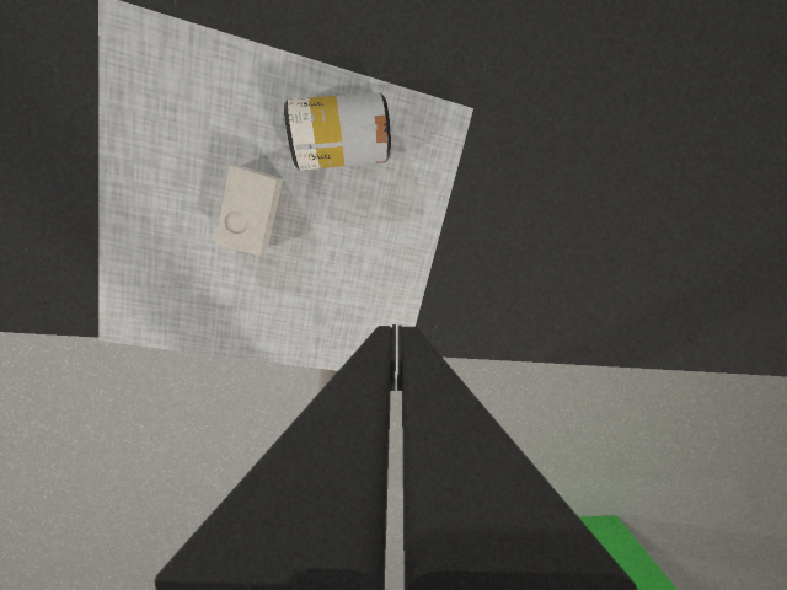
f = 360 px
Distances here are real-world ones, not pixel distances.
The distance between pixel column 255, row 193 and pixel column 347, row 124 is 5.1 in.
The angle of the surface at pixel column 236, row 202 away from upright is 90°.
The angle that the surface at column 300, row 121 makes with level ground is 16°.
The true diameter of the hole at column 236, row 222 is 1.0 in.
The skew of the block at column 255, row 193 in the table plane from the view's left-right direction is 72°.
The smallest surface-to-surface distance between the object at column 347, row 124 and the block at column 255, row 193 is 1.0 in.
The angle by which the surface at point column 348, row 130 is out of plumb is 86°.
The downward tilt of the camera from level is 70°.
